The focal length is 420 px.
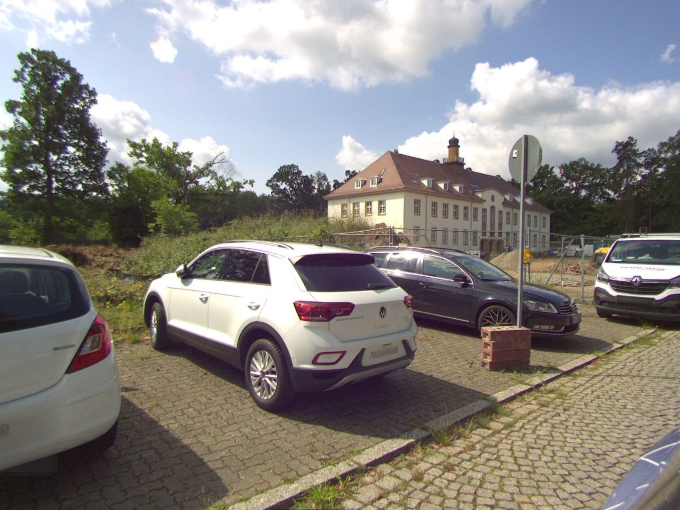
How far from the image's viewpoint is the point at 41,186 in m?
46.8

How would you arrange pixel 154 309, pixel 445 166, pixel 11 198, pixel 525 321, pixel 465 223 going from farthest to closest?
pixel 445 166
pixel 465 223
pixel 11 198
pixel 525 321
pixel 154 309

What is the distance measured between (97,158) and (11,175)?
8812 mm

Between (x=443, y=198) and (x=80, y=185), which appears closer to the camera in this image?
(x=80, y=185)

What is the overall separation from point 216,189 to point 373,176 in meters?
23.9

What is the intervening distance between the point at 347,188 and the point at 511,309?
2458 inches

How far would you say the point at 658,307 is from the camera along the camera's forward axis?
9.24 metres

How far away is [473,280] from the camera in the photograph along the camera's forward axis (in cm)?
762

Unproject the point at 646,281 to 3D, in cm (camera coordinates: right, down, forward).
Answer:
(648, 54, 935)

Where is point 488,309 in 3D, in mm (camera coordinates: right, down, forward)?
(2474, 871, 7250)

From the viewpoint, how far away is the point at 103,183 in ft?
159

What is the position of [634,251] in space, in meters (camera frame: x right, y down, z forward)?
(7.66, -0.09, 11.49)

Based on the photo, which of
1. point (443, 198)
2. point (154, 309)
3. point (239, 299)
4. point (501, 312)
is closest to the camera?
point (239, 299)

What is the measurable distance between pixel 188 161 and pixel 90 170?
21.5 metres

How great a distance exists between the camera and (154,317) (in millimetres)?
5905

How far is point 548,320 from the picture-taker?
6824 mm

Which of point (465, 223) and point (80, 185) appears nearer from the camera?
point (80, 185)

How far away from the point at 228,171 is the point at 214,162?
24.2ft

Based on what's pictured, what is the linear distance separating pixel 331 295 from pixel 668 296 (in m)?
8.61

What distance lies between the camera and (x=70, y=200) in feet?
152

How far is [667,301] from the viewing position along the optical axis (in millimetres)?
9081

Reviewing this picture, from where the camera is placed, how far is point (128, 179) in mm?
50088

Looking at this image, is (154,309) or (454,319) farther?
(454,319)
